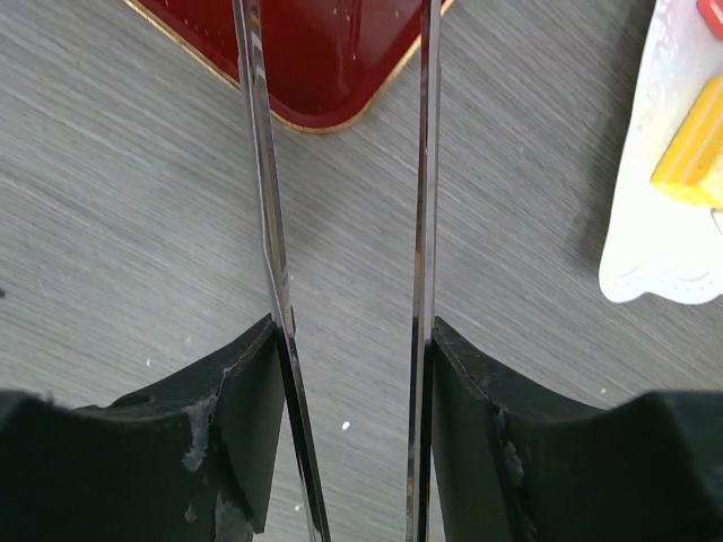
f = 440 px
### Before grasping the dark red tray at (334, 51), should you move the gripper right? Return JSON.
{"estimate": false}

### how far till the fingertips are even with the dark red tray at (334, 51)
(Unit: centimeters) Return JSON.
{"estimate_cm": 12.5}

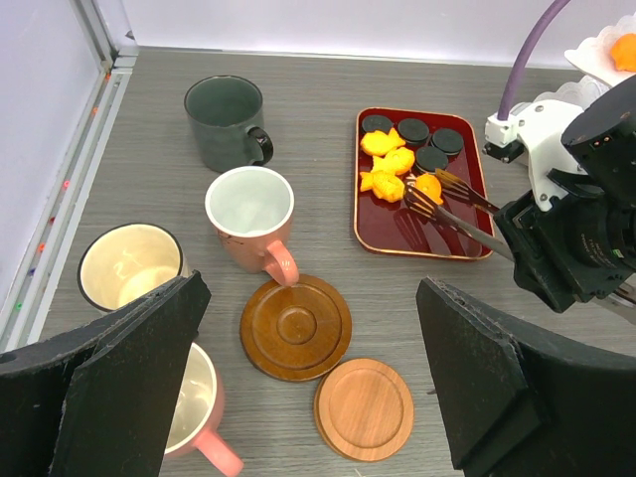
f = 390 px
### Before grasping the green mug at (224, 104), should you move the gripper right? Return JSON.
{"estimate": false}

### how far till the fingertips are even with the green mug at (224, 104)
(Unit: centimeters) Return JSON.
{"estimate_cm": 36.6}

